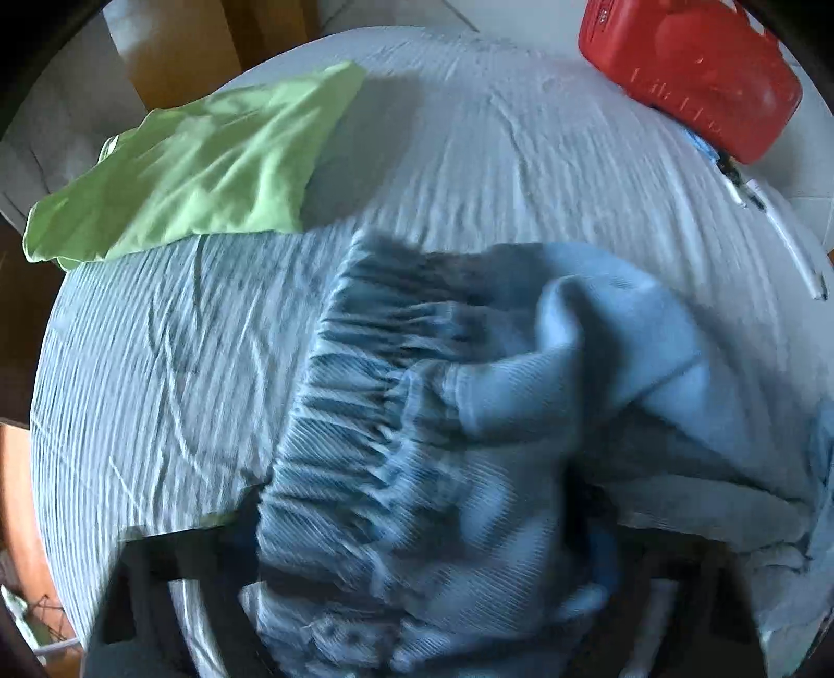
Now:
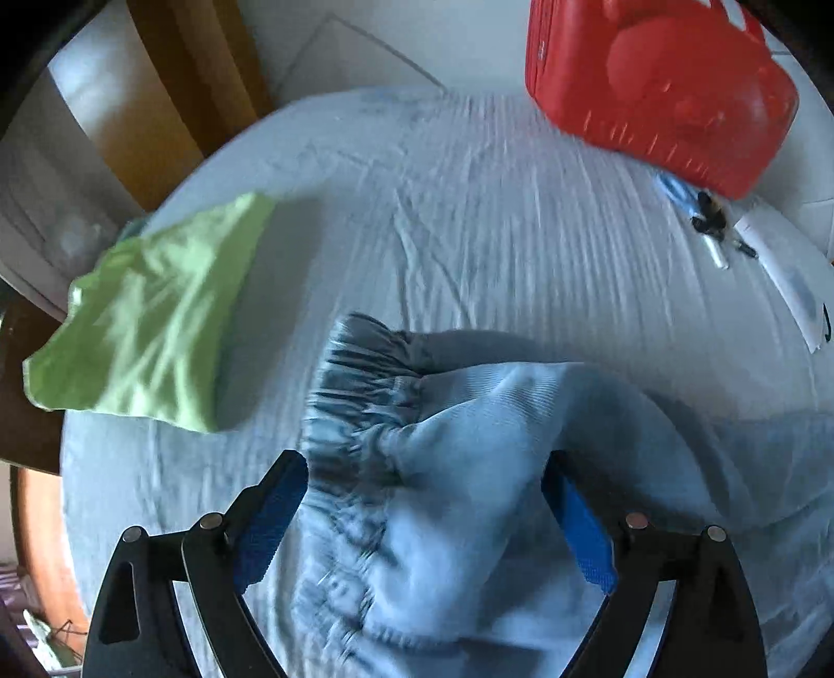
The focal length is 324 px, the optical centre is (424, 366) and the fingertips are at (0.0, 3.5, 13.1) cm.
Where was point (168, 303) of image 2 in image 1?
[250, 123]
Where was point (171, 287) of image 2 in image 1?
[252, 114]
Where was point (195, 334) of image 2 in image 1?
[293, 133]
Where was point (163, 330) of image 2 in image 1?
[241, 143]
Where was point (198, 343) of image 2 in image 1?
[297, 141]
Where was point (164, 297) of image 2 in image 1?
[245, 119]
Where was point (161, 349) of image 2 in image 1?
[239, 153]
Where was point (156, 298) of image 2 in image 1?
[231, 122]
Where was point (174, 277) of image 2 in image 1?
[255, 110]
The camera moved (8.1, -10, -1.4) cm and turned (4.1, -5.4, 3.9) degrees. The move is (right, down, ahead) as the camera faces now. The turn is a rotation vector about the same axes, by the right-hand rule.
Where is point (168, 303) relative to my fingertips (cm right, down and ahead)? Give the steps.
Same point in image 1: (250, 123)
Lens distortion: too large to triangulate
Depth: about 19.5 cm
Right of the camera: about -20.4 cm
Down from the camera: about -5.0 cm
Offset = (right, down, depth) - fingertips = (-20.4, -5.0, 19.5) - (0.0, 3.5, 13.1) = (-20.4, -8.5, 6.4) cm
If I closed now, would that point be between the fingertips? no
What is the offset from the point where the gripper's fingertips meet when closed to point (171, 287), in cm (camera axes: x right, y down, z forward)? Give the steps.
Same point in image 1: (252, 114)
Lens distortion: too large to triangulate
Depth: about 20.1 cm
Right of the camera: about -20.9 cm
Down from the camera: about -6.5 cm
Offset = (right, down, depth) - fingertips = (-20.9, -6.5, 20.1) - (0.0, 3.5, 13.1) = (-20.9, -10.0, 7.0) cm
If I closed now, would that point be between the fingertips? no
